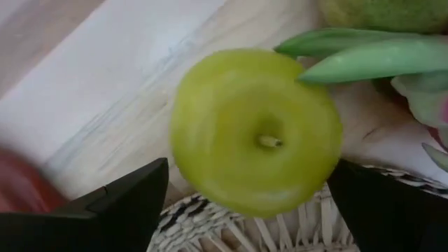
What planar move lines the claw up with the yellow-green apple at x=254, y=140, no forward motion in mm? Answer: 0 to the right and 24 up
